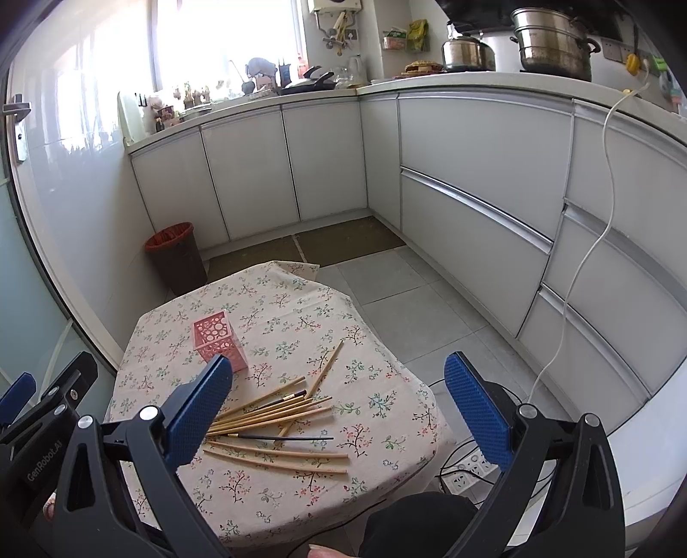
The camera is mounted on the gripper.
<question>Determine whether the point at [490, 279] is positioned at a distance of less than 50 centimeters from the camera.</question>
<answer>No</answer>
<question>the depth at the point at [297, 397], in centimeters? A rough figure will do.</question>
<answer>41 centimeters</answer>
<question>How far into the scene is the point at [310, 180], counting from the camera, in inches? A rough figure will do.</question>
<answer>52 inches</answer>
